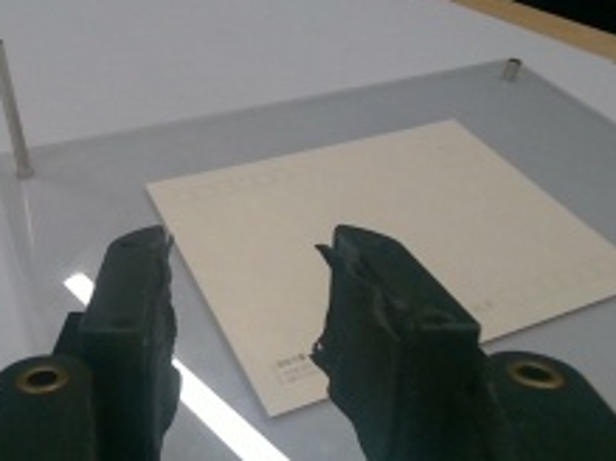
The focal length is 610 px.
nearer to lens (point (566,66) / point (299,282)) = point (299,282)
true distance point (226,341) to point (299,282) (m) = 0.043
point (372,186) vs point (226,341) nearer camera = point (226,341)
